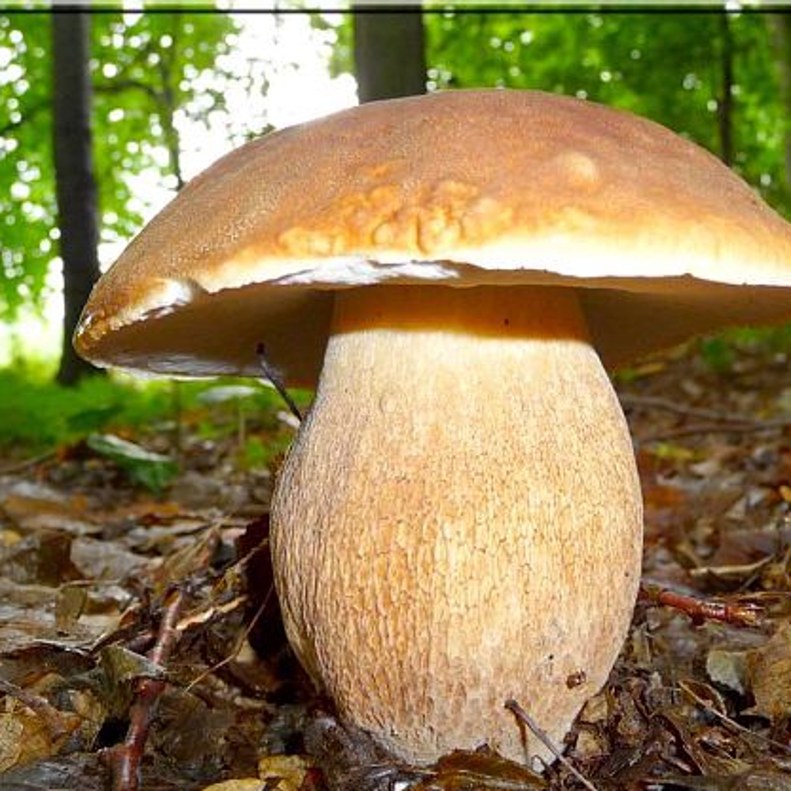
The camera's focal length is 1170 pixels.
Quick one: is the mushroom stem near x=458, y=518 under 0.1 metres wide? yes
